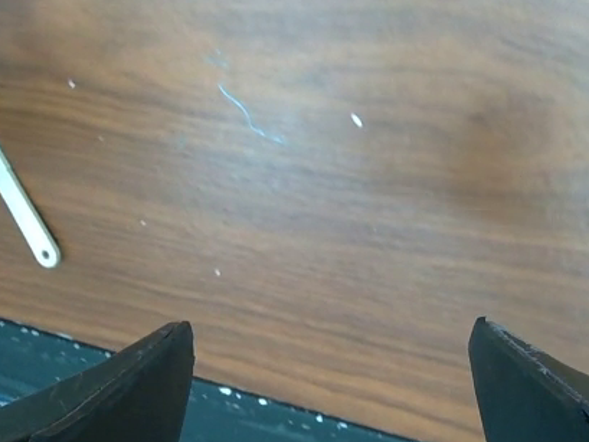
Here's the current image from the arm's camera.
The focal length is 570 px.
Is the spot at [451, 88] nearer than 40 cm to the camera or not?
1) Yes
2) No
1
